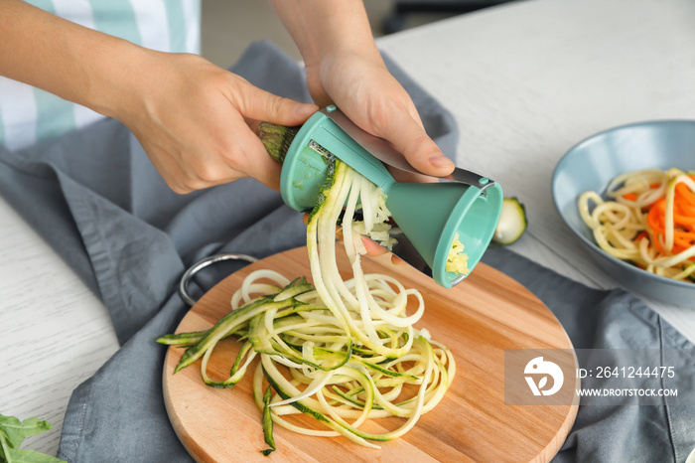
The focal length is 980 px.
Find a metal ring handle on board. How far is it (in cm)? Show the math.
Location: (202, 266)
Edge pixels: (179, 288), (251, 255)
Size in the image = sqrt((251 - 179)**2 + (288 - 255)**2) = 79 px
Actual size ~ 5.6 cm
Distance = focal length * actual size / size in the image = 980 * 5.6 / 79 = 69.5 cm
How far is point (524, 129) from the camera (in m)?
0.860
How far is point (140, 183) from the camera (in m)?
0.754
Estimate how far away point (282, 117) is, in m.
0.576
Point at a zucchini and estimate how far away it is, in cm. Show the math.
Location: (510, 222)
Edge pixels: (503, 244), (517, 199)
Size in the image = sqrt((517 - 503)**2 + (244 - 199)**2) = 47 px
Actual size ~ 3.5 cm
Distance = focal length * actual size / size in the image = 980 * 3.5 / 47 = 73.0 cm
